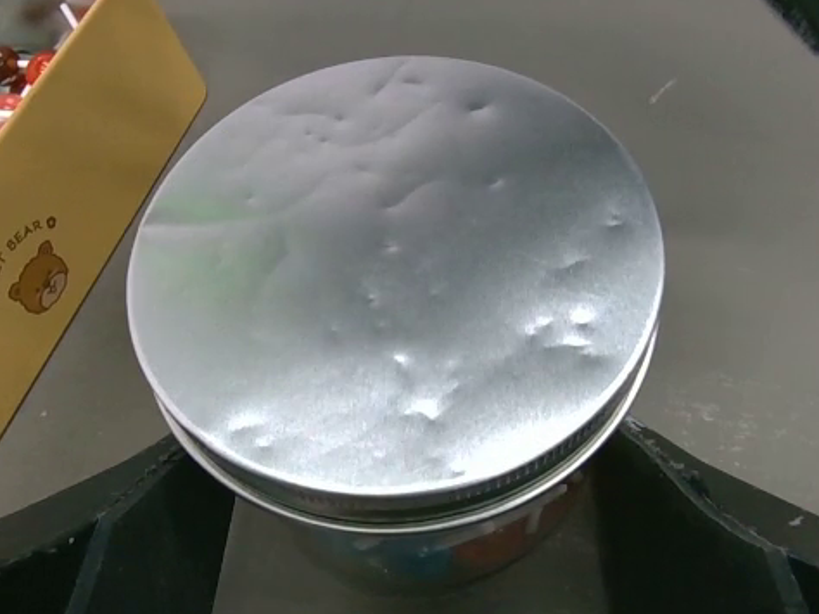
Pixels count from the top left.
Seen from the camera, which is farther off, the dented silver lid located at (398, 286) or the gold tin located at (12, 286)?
gold tin
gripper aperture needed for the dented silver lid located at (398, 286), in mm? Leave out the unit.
80
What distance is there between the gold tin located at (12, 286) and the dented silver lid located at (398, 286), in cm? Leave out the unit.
13.5
